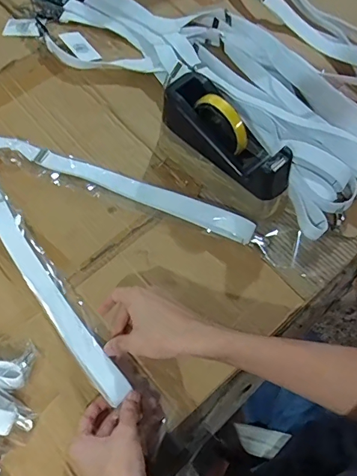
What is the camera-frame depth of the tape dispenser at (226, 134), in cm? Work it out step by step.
Edges: (167, 85), (286, 189)
Physical size parallel to the image plane ≈ 20.3 cm
Apparent size = √((286 − 167)² + (189 − 85)²) = 158 px
Focal length ≈ 430 px
Distance from the camera = focal length × physical size ÷ apparent size = 430 × 20.3 ÷ 158 = 55.2 cm
